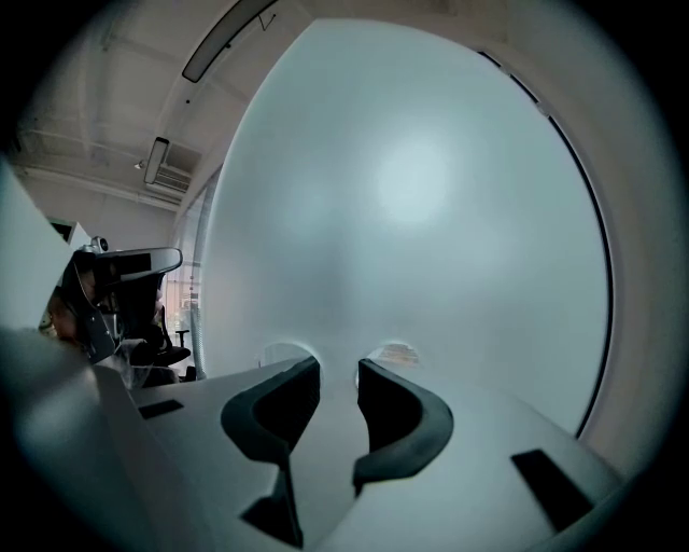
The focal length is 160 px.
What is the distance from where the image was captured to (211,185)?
1317mm

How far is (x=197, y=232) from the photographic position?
1.342 m
